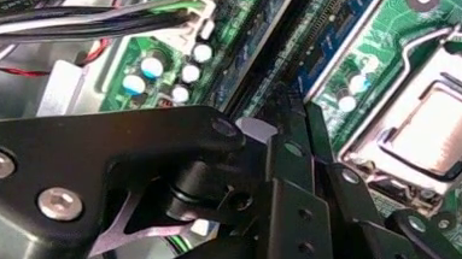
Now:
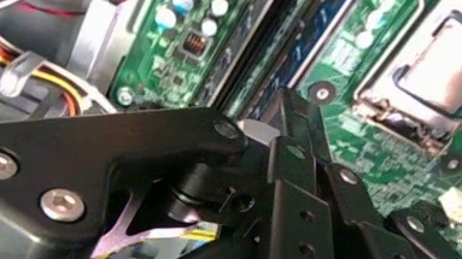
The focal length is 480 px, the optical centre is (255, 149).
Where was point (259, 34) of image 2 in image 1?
[236, 97]
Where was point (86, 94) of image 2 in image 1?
hidden
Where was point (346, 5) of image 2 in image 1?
[327, 68]
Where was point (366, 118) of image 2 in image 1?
hidden
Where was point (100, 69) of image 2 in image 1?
hidden
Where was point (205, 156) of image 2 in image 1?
on the gripper
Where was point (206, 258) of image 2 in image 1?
on the gripper
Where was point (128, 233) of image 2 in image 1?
on the gripper
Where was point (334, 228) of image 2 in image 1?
on the gripper
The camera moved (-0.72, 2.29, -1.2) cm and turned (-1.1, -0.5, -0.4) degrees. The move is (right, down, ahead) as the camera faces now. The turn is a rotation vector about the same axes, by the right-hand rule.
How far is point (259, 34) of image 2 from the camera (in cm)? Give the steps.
In image 1: (236, 97)
Lens distortion: small
Corrected for the turn = (236, 97) rotated by (1.1, 0.5, 0.4) degrees = (241, 88)
Disparity in y = 88 - 34 = 54 px
Pixels from centre = 88 - 149 = -61 px
Depth = (focal length * move down - pixels from centre * move ahead) / disparity = (480 * 2.29 - (-61) * (-1.2)) / 54 = (1099.2 - 73.2) / 54 = 1026 / 54 = 19.0 cm
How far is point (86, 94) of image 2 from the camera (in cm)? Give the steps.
In image 1: hidden, so can't triangulate
Depth ≈ 19.4 cm
